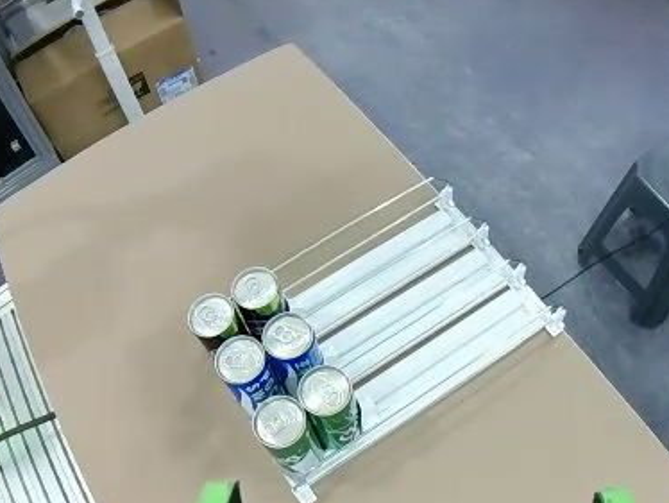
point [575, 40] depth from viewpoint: 232.2 centimetres.
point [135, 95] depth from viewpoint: 215.4 centimetres.
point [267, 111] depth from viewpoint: 101.1 centimetres.
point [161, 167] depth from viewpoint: 97.3 centimetres.
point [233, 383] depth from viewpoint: 61.7 centimetres.
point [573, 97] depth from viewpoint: 215.9 centimetres.
